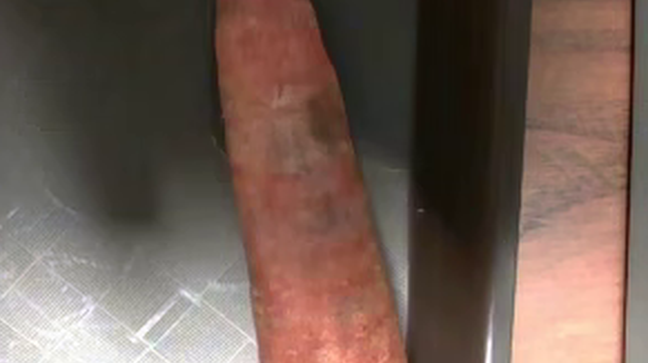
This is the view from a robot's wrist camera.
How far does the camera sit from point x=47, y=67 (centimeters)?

The z-distance from the camera to point x=47, y=67 is 12 centimeters.

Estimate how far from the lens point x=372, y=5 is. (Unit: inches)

Point x=372, y=5 sits 5 inches from the camera.

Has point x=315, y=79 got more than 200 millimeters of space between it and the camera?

No.

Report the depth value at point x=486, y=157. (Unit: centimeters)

Along the camera's viewing axis, point x=486, y=157 is 12 centimeters out.

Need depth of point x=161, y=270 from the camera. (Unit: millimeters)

Point x=161, y=270 appears at a camera distance of 126 millimeters.

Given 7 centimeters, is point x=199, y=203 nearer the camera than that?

No.

